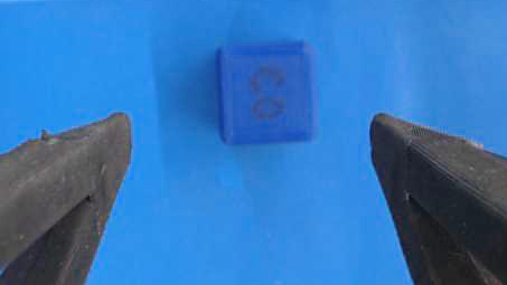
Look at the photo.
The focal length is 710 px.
(1) What's the camera's distance to the blue block at (x=266, y=96)?
Solution: About 28.5 cm.
(2) is the blue block at (x=266, y=96) over 5 cm wide
(yes/no)
Solution: No.
